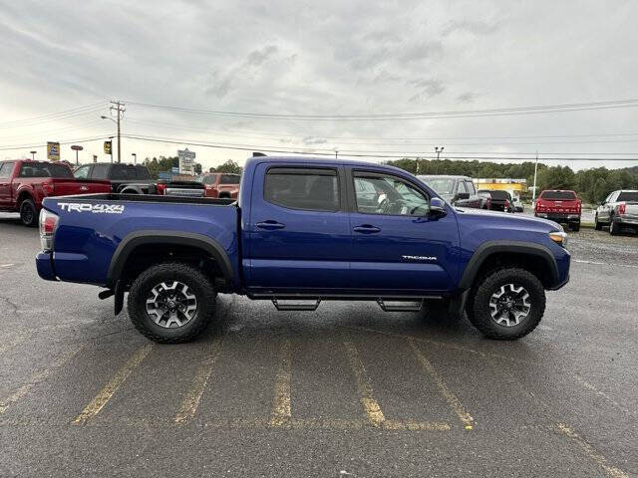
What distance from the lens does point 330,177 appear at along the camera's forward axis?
457 centimetres

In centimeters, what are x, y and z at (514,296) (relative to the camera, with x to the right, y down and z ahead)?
(209, 61, 473)

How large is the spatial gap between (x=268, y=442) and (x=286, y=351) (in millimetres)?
1542

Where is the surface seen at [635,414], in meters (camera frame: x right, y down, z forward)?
(2.35, 1.31, 3.29)

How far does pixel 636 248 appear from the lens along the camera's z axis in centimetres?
1348

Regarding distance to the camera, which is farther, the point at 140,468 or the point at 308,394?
the point at 308,394

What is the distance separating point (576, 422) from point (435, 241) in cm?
196

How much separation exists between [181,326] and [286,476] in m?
2.32

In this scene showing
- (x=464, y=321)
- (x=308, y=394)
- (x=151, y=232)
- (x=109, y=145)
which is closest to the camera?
(x=308, y=394)

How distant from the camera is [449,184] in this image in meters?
13.8

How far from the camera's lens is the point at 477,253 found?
4.53m

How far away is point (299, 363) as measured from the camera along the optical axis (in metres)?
4.03

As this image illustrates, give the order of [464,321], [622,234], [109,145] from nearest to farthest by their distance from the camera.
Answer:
[464,321] → [622,234] → [109,145]

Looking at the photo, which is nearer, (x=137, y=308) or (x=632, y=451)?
(x=632, y=451)

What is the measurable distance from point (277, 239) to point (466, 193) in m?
9.63

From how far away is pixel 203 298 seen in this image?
4379 mm

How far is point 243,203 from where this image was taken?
4.40 meters

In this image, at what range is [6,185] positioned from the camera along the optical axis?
13.5 meters

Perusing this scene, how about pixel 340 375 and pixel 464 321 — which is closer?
pixel 340 375

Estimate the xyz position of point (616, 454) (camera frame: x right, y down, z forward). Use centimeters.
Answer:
(187, 135, 278)

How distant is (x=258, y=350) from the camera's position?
434 centimetres

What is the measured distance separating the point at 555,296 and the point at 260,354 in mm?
4981

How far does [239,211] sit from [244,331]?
1.38 m
